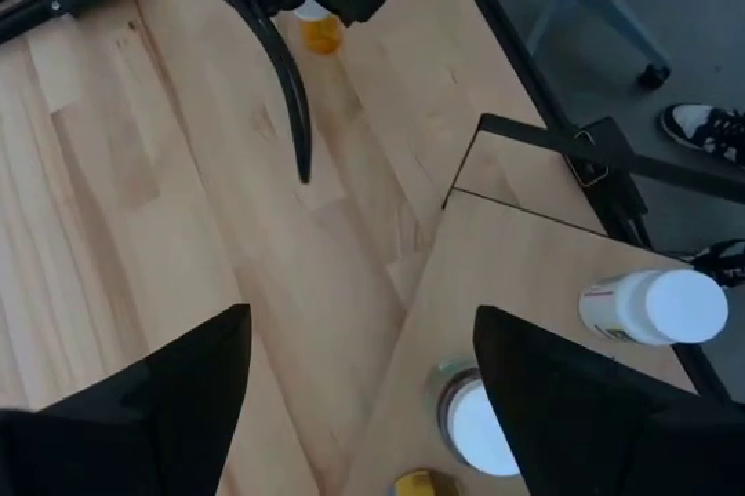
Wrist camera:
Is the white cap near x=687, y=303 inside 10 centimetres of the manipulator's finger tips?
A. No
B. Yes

A

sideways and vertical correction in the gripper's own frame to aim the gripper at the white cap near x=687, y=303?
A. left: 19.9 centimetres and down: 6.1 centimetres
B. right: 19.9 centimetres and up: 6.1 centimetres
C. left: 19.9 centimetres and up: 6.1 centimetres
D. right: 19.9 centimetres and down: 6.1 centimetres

D

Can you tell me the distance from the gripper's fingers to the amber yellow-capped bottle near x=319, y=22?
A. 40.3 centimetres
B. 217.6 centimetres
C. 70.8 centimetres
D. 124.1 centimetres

A

